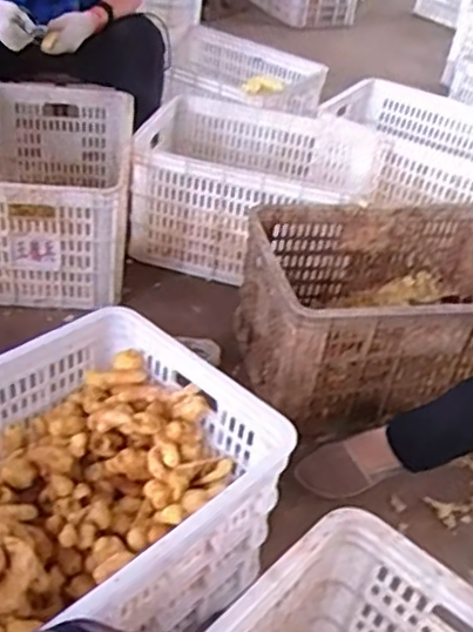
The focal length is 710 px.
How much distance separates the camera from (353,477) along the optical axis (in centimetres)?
115.9

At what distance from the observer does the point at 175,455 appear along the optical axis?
37.36 inches

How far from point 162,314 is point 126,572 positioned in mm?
882

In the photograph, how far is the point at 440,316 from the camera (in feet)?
3.866

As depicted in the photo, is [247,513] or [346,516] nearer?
[346,516]

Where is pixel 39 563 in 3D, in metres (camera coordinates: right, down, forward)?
(-0.240, 0.300, 0.844)

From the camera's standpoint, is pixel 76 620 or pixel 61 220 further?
pixel 61 220

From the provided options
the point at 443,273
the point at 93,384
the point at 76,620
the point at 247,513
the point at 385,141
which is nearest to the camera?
the point at 76,620

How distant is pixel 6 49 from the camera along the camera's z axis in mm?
1561

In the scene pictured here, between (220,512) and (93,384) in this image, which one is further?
(93,384)

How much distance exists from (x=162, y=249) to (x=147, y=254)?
41 mm

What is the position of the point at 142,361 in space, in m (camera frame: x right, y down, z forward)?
(-0.136, 0.065, 1.010)

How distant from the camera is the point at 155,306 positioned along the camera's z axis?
1538 millimetres

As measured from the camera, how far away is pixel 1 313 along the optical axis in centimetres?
140.0

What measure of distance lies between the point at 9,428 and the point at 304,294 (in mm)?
729

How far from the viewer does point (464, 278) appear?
1.504 metres

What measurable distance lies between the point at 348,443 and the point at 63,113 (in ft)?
3.594

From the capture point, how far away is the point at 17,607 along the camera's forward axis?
2.602 ft

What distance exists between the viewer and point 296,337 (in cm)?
112.4

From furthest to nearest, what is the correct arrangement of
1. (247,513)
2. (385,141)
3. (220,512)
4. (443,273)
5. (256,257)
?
(385,141)
(443,273)
(256,257)
(247,513)
(220,512)

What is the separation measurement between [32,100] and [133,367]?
95.1 cm

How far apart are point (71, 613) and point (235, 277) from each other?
1.010 meters

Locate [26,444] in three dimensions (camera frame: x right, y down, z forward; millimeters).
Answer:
(-289, 177, 955)
